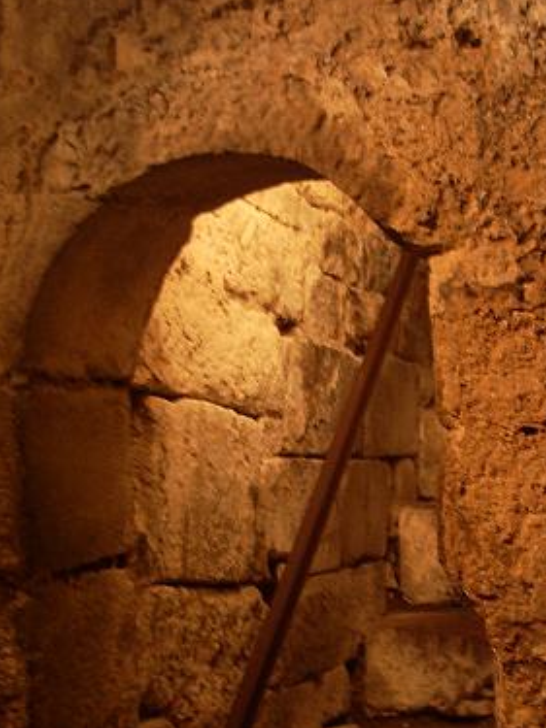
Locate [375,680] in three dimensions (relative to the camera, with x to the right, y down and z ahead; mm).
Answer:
(341, 1054, 3439)

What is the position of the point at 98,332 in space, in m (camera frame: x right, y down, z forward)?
(-0.33, -0.06, 2.08)

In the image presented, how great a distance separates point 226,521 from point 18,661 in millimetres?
871

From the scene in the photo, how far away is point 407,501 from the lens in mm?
3932

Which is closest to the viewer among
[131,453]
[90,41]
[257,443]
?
[90,41]

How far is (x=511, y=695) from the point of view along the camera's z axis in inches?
56.1

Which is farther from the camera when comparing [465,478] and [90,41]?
[90,41]

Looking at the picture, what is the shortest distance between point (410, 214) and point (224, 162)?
394mm

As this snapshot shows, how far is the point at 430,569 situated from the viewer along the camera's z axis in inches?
149

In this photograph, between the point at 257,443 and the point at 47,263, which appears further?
the point at 257,443

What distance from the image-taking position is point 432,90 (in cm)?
156

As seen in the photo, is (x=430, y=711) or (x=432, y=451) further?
(x=432, y=451)

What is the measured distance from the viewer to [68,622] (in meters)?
2.01

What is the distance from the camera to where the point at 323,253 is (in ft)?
10.6

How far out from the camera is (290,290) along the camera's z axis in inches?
119

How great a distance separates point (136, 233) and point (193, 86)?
1.06 feet

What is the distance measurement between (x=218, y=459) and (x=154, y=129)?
1.05 meters

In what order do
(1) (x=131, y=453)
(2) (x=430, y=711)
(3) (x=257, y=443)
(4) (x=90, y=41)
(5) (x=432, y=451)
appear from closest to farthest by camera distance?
(4) (x=90, y=41), (1) (x=131, y=453), (3) (x=257, y=443), (2) (x=430, y=711), (5) (x=432, y=451)

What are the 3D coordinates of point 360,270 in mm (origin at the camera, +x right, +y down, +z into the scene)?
(289, -303, 3517)

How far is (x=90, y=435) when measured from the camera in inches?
82.0

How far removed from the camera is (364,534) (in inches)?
141

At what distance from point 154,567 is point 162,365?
46 cm

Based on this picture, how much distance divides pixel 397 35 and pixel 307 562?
111 cm
